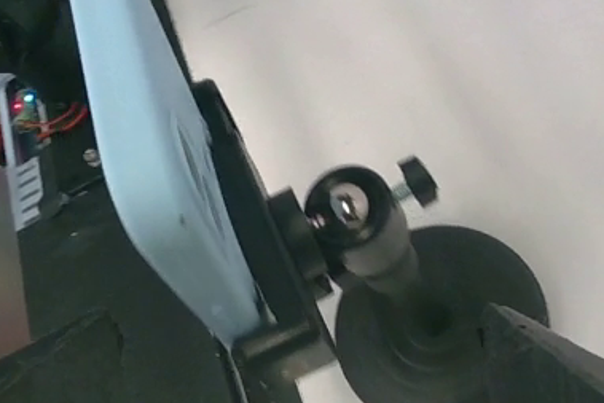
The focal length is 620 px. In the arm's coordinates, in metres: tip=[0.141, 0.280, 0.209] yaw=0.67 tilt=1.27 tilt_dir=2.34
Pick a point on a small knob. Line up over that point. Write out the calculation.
Small knob: at (419, 187)
Spot straight below the gripper: (319, 334)
Error right in the picture ≈ 0.026 m
Error up in the picture ≈ 0.048 m
Picture right, in the arm's axes = (cos(yaw), sin(yaw)) = (cos(0.67), sin(0.67)) = (0.784, 0.621)
Picture up, in the arm's axes = (-sin(yaw), cos(yaw)) = (-0.621, 0.784)
Move = error right × picture right + error up × picture up = 0.026 × (0.784, 0.621) + 0.048 × (-0.621, 0.784) = (-0.009, 0.054) m
Goal = tip + move = (0.141, 0.280) + (-0.009, 0.054) = (0.132, 0.334) m
Distance to move = √((-0.009)² + 0.054²) = 0.055 m
Lined up already (within 0.02 m)? 0.055 ≥ 0.02, so no
